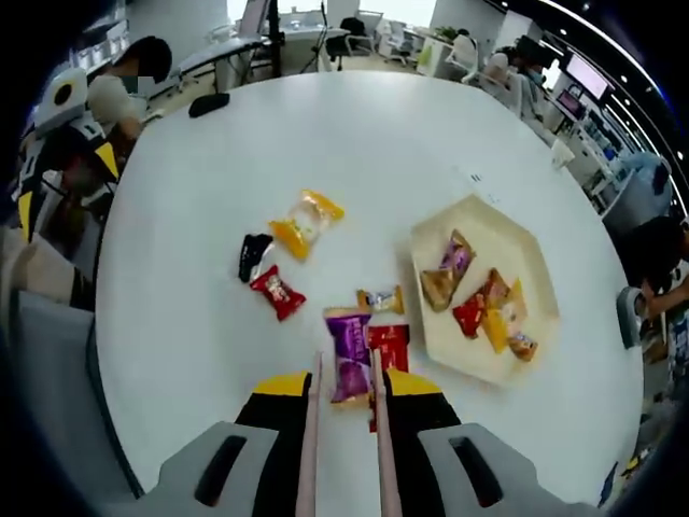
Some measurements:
Roughly how much farther back than the purple packet near column 347, row 367 is the table near column 215, row 129?
A) 141 mm
B) 227 mm
A
Is the tray near column 490, row 226 in excess of 500 mm from the lens?
A) No
B) Yes
A
hey which is further back, the spot at pixel column 176, row 386 or the spot at pixel column 469, row 213
A) the spot at pixel column 469, row 213
B) the spot at pixel column 176, row 386
A
From the camera's point of view, which is nearer: the spot at pixel column 290, row 325 or the spot at pixel column 509, row 222?
A) the spot at pixel column 509, row 222
B) the spot at pixel column 290, row 325
B
From where this photo was taken, how far away is the spot at pixel column 279, row 303?
A) 355 mm
B) 187 mm
B
From the camera, how far is the spot at pixel column 301, row 184?
A) 256 mm
B) 139 mm
C) 76 mm
A
Not the pixel distance, the real one: how far is the tray near column 490, row 226 from the purple packet near column 347, row 367?
A) 146 mm
B) 235 mm
B
